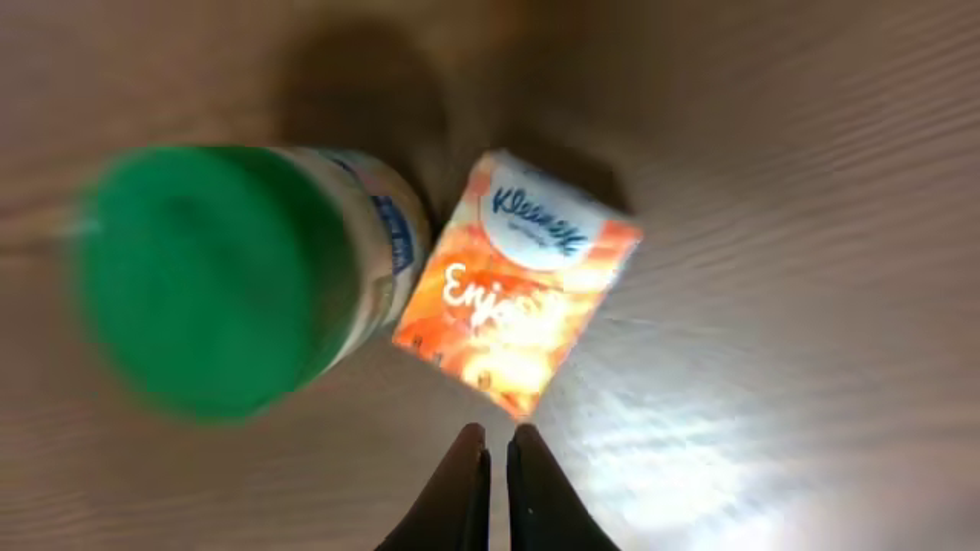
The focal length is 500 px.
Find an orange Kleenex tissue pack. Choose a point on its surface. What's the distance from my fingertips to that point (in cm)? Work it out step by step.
Where the fingertips would meet: at (488, 452), depth ≈ 9.5 cm
Orange Kleenex tissue pack: at (513, 288), depth ≈ 14.7 cm
Forward = object depth - fingertip depth = 14.7 - 9.5 = 5.2 cm
Right of the fingertips ≈ 0.7 cm
Down from the fingertips ≈ -3.0 cm
Straight-line distance = sqrt(forward^2 + right^2 + down^2) = sqrt(5.2^2 + 0.7^2 + (-3.0)^2) = 6.0 cm
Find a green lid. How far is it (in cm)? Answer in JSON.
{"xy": [201, 276], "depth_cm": 10.7}
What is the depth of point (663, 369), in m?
0.175
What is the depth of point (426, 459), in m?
0.205
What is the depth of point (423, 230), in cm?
17.0
